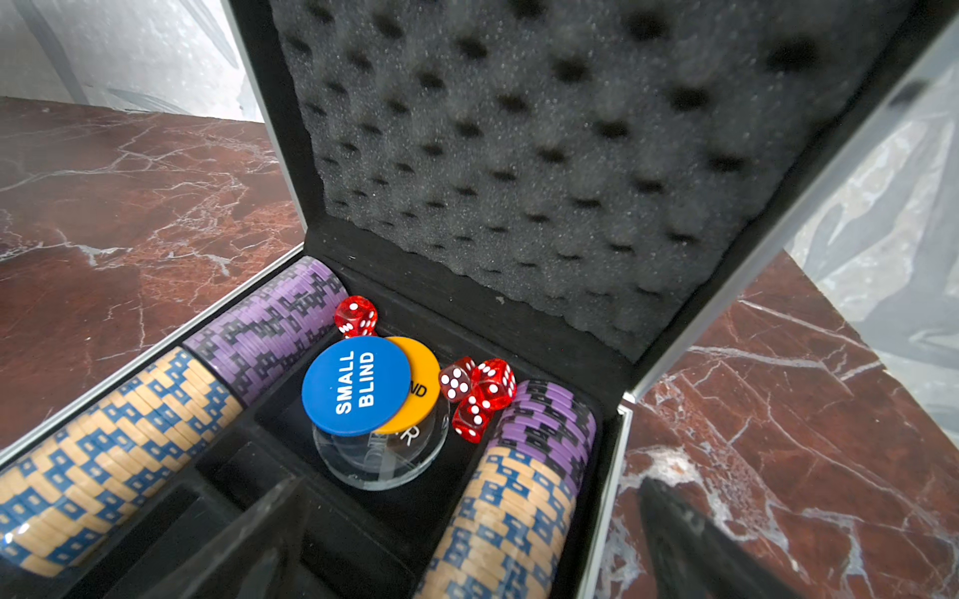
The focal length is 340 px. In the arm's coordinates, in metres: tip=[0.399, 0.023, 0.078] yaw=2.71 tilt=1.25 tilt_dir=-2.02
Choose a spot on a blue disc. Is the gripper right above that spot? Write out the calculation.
Blue disc: pixel (357, 377)
Spot straight below the gripper: (464, 522)
Error right in the image: about -0.050 m
Error up in the image: about 0.056 m
Image right, in the arm's axes = (cos(yaw), sin(yaw)) = (cos(2.71), sin(2.71)) = (-0.908, 0.418)
Image up, in the arm's axes = (-sin(yaw), cos(yaw)) = (-0.418, -0.908)
Move = error right * image right + error up * image up = -0.050 * (-0.908, 0.418) + 0.056 * (-0.418, -0.908) = (0.022, -0.072) m
Goal = tip + move = (0.399, 0.023) + (0.022, -0.072) = (0.421, -0.049) m
Length of the move = sqrt(0.022^2 + (-0.072)^2) = 0.075 m
Lined up (within 0.02 m)? 0.075 >= 0.02, so no
